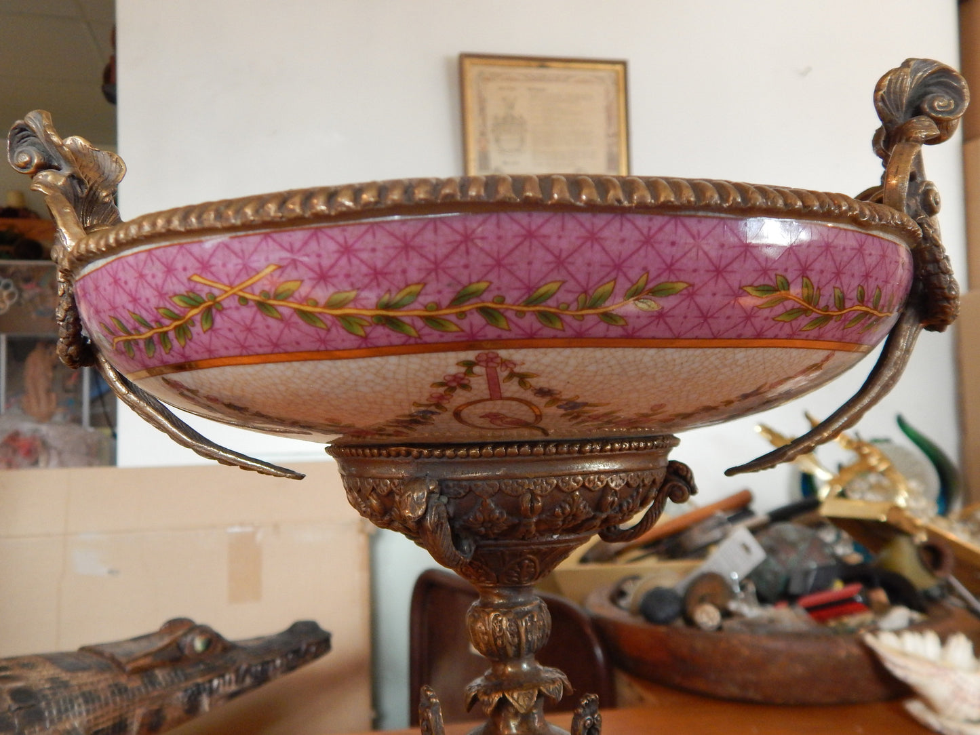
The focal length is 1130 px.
The distance from the ormolu rim at (492, 198) to the pink porcelain bowl at (493, 306) is 1.6 inches.
Straight-line distance, point (664, 266) to point (710, 295): 1.0 inches.
Relative to the camera, point (733, 207) sits at a depth of 17.0 inches.
The z-distance from the camera to the ormolu rim at (492, 198) is 16.4 inches.
From point (733, 207) to point (844, 232) it is 2.4 inches.
The pink porcelain bowl at (493, 306) has a depth from the camera of 16.8 inches.
